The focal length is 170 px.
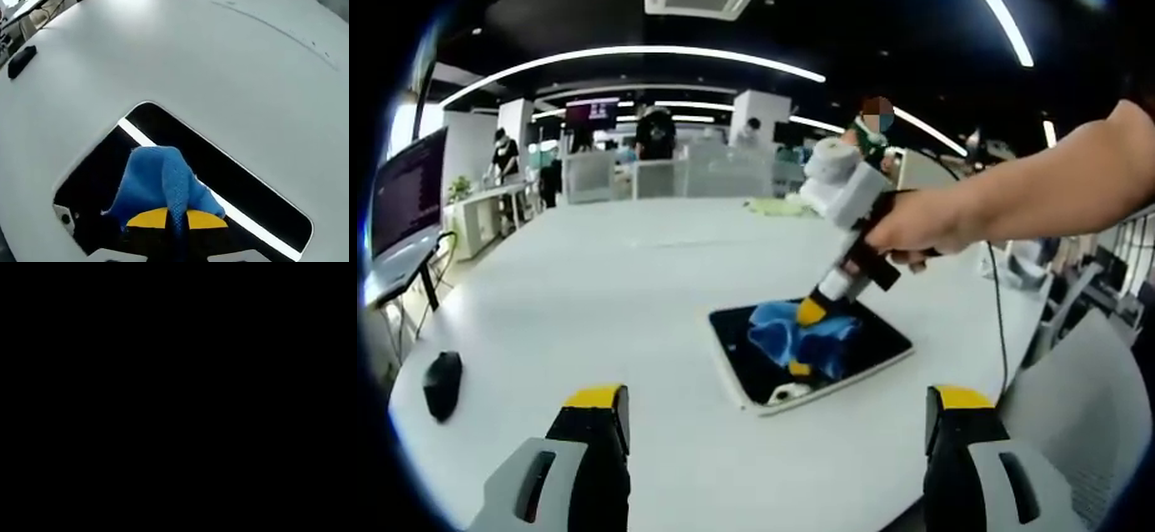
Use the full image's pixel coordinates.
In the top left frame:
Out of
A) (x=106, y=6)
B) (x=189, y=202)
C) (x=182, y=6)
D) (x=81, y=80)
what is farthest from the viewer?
(x=106, y=6)

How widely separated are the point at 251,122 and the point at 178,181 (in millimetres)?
102

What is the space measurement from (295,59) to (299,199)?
210mm

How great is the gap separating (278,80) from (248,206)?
0.521ft

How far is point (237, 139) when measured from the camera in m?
0.157

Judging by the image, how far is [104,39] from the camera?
250 mm

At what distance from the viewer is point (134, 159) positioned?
12.3 cm

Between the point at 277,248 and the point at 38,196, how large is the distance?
0.258 m

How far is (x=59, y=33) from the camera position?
30.3cm

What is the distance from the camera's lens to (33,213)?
0.434 ft

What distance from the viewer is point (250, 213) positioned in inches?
4.80

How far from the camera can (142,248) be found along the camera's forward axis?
0.208 ft

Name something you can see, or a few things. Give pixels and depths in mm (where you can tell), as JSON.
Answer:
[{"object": "mirror", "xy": [101, 170]}, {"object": "white table", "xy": [223, 57], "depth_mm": 206}, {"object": "blue cloth", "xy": [159, 181], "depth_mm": 117}]

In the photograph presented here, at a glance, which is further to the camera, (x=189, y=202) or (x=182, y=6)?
(x=182, y=6)

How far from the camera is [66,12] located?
0.382m

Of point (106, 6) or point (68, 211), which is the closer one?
point (68, 211)

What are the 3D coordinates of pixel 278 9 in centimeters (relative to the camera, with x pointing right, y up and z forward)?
(26.8, 31.0, 28.9)

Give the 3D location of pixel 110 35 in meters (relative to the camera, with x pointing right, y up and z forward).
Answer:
(-0.113, 0.170, 0.253)
